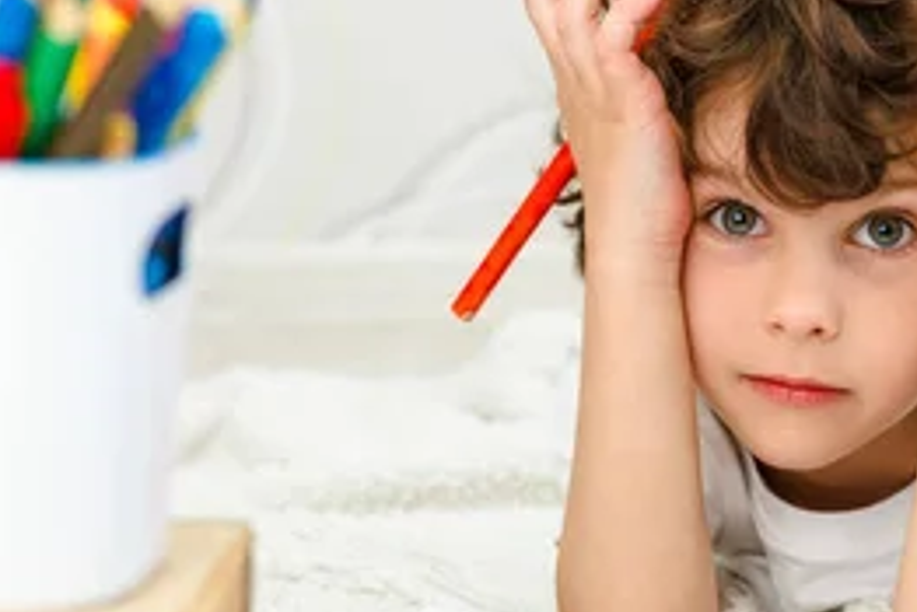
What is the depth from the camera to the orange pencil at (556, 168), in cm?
107.2
